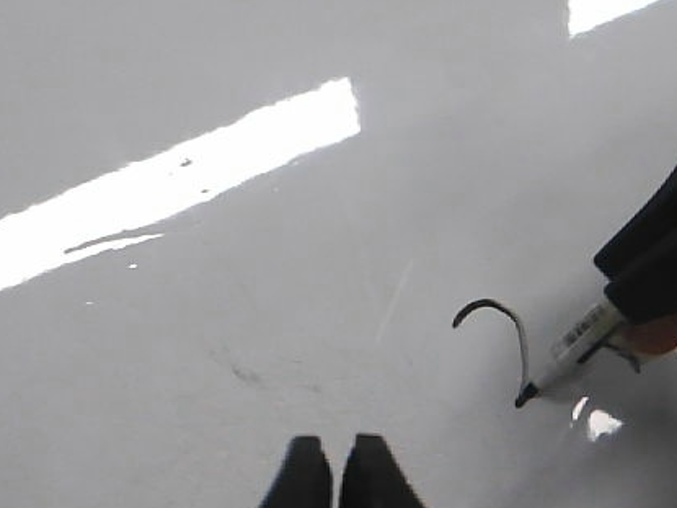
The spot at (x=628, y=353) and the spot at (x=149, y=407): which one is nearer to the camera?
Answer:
the spot at (x=149, y=407)
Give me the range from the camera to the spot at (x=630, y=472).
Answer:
35.7 centimetres
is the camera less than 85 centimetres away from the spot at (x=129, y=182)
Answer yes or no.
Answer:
yes
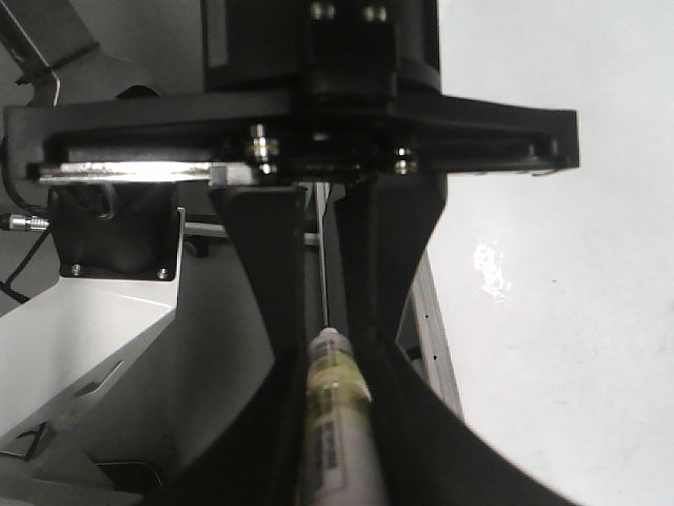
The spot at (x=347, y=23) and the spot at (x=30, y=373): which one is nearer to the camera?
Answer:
the spot at (x=347, y=23)
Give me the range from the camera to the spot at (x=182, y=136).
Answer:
12.6 centimetres
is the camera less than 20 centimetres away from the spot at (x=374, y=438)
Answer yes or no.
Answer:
yes
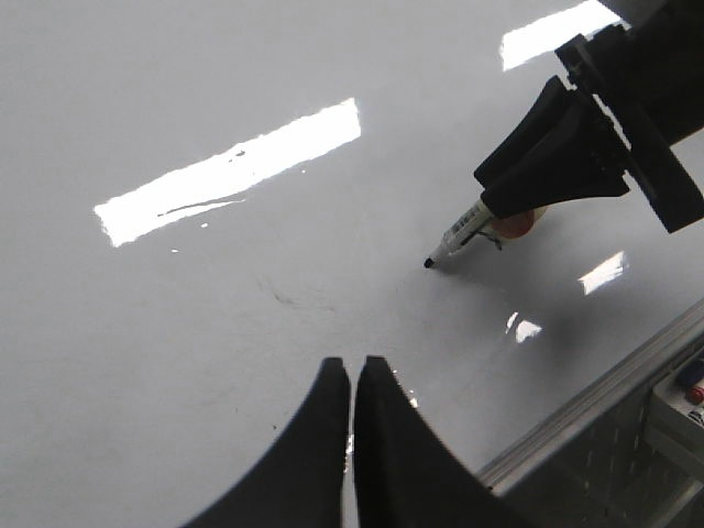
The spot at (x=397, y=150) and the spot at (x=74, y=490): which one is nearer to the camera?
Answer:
the spot at (x=74, y=490)
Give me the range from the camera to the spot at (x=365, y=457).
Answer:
8.9 centimetres
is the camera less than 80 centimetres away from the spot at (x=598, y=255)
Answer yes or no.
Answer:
yes
